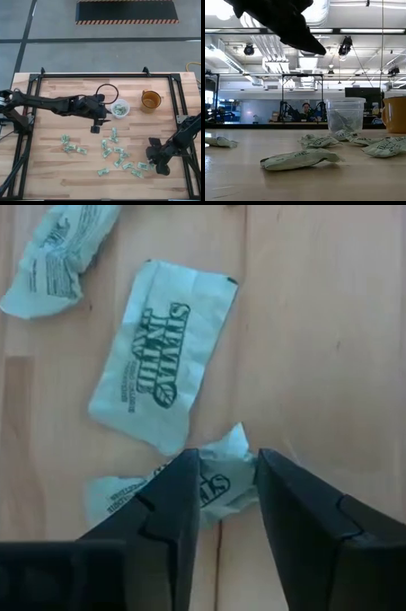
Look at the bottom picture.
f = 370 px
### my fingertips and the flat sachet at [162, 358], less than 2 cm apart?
nope

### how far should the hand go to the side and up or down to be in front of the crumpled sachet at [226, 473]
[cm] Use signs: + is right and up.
[-0.4, -0.1]

